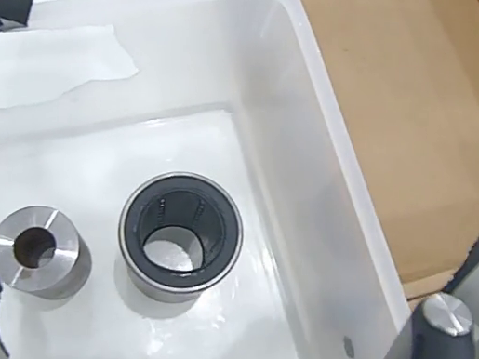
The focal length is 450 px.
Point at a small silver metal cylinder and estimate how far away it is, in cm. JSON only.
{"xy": [38, 250], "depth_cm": 20.2}
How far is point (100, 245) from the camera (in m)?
0.248
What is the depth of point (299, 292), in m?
0.245
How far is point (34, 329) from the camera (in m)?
0.229
